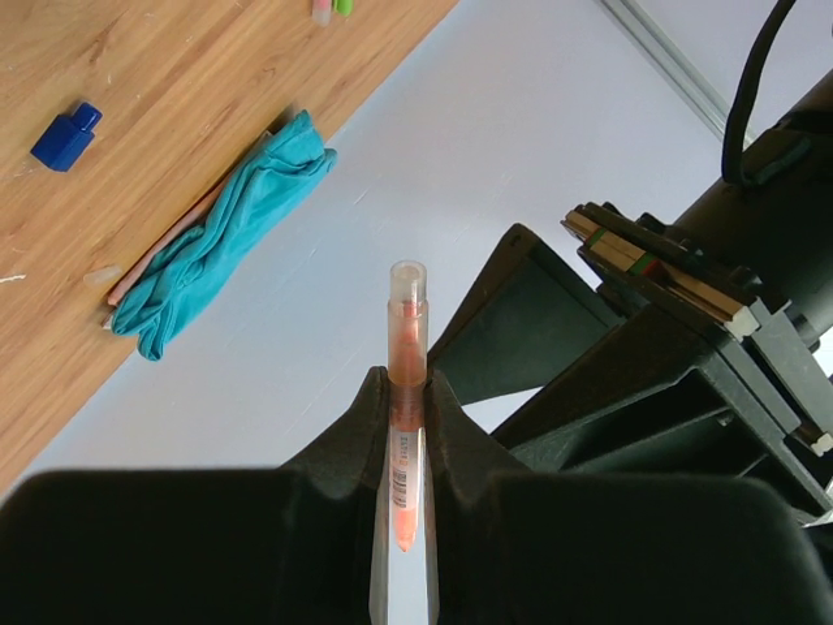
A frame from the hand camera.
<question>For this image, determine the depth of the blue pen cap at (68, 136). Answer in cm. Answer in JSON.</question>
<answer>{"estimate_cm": 22.6}</answer>
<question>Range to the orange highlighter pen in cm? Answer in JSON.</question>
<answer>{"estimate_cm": 11.3}</answer>
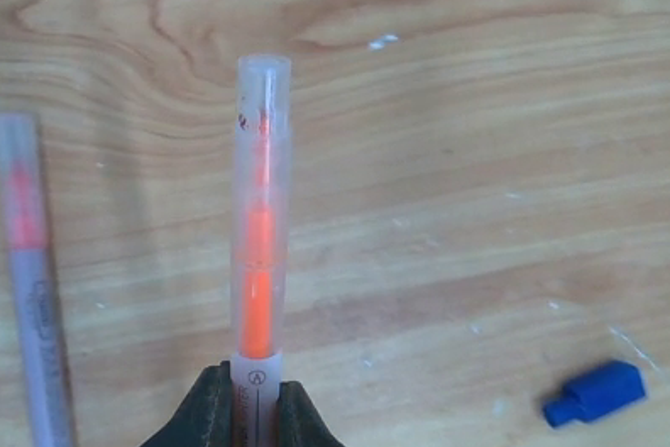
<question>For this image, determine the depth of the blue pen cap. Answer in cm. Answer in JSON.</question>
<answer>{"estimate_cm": 22.0}</answer>
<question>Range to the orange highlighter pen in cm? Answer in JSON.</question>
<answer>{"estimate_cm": 11.9}</answer>
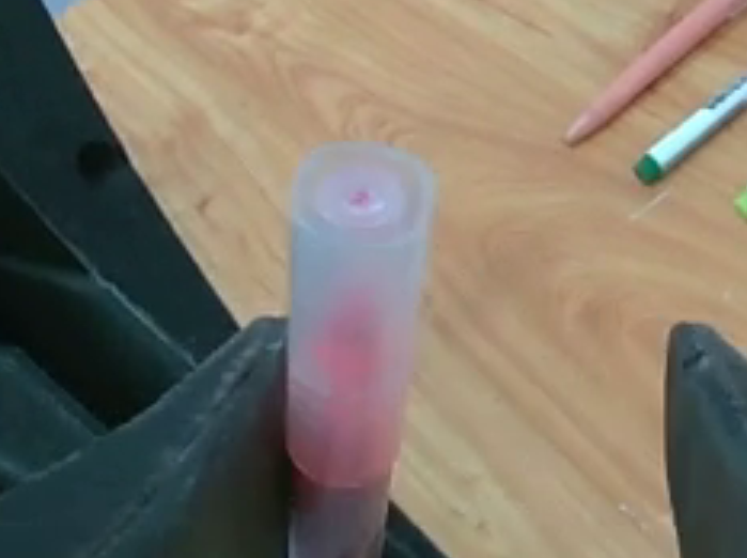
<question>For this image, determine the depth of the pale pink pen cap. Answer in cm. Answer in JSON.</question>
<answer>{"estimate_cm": 11.3}</answer>
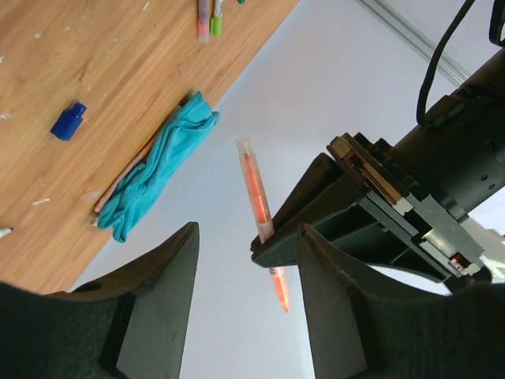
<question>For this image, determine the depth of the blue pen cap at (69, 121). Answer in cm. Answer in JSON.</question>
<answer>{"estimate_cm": 24.9}</answer>
